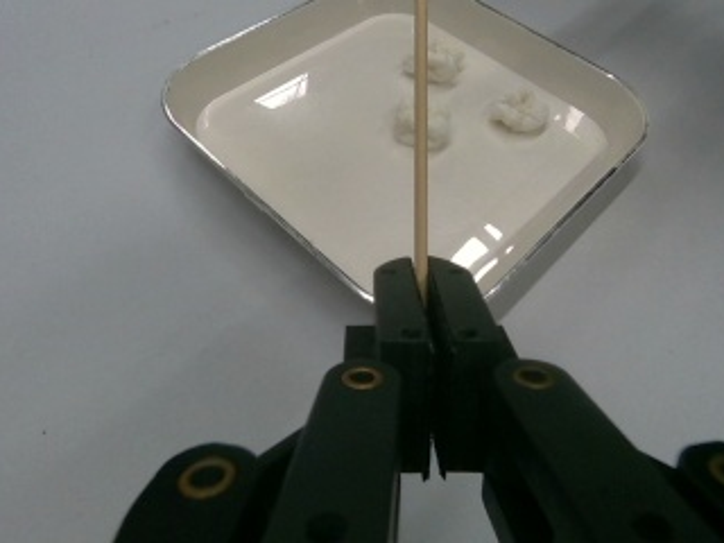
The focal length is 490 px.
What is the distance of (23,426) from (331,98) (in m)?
0.161

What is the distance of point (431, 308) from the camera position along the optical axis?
8.9 centimetres

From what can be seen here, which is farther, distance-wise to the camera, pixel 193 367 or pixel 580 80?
pixel 580 80

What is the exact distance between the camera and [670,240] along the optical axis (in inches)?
7.17

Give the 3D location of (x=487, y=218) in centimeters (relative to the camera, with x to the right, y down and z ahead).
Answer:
(4.6, -2.0, 18.1)

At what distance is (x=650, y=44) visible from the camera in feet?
0.822

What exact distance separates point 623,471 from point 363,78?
201 millimetres

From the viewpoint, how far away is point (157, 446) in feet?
0.442

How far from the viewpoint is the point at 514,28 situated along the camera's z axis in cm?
22.0

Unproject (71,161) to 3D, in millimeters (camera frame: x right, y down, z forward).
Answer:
(-112, -42, 189)

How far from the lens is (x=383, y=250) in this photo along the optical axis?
0.171 metres

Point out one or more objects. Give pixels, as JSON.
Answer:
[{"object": "white square dish", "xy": [227, 159]}]

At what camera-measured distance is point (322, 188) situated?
185 mm

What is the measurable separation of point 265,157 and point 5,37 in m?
0.146

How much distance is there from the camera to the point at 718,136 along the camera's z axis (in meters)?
0.215

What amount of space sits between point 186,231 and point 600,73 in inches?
7.04

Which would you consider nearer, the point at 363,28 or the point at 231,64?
the point at 231,64

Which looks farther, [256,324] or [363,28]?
[363,28]
